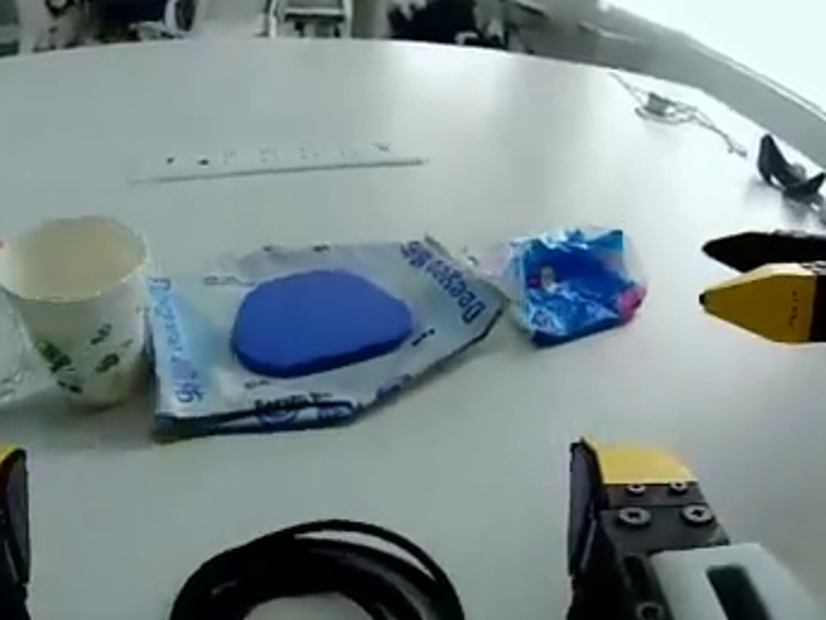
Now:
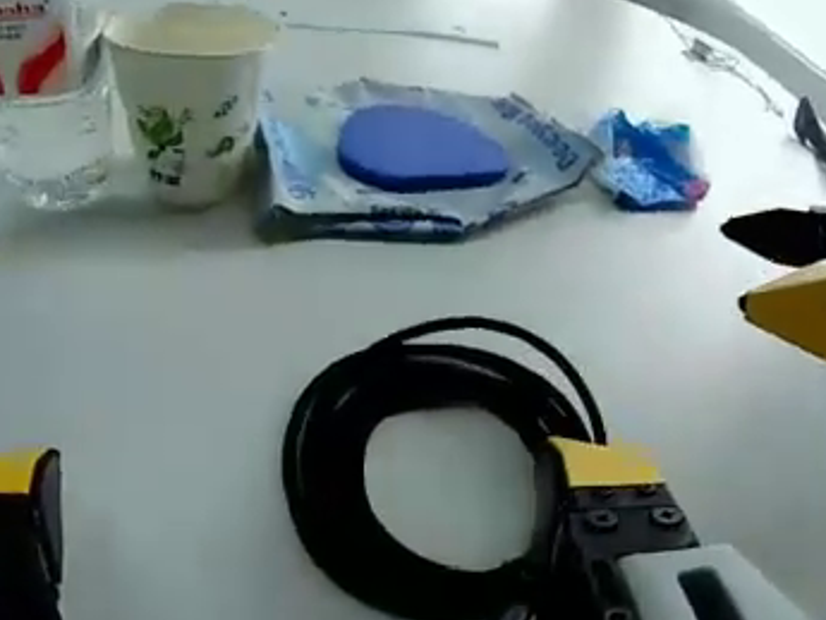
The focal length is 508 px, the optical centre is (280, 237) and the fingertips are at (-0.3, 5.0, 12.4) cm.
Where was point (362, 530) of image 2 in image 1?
out of view
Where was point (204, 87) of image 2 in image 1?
[77, 322]
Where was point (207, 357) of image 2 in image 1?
[104, 553]
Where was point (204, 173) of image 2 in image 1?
[99, 383]
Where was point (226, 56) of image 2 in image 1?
[89, 298]
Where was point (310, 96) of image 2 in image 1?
[209, 276]
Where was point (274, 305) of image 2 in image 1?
[162, 504]
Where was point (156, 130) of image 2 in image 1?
[48, 352]
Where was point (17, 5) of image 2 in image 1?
out of view
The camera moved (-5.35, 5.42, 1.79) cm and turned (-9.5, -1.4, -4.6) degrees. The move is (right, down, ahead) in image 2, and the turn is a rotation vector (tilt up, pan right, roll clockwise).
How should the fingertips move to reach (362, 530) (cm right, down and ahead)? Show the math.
Match in image 1: out of view, so can't triangulate
Depth by eye ≈ 13.2 cm
Right of the camera ≈ 2.5 cm
Down from the camera ≈ 8.7 cm
From the fingertips = (right, down, depth) - fingertips = (2.5, 8.7, 13.2) - (-0.3, 5.0, 12.4) = (2.8, 3.7, 0.8) cm
Is that point where the fingertips would close? no
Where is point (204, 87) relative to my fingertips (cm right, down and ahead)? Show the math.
Match in image 1: (77, 322)
Lens distortion: too large to triangulate
Depth by eye ≈ 19.1 cm
Right of the camera ≈ -3.0 cm
Down from the camera ≈ -5.9 cm
From the fingertips = (right, down, depth) - fingertips = (-3.0, -5.9, 19.1) - (-0.3, 5.0, 12.4) = (-2.7, -10.9, 6.7) cm
Is that point where the fingertips would close? no
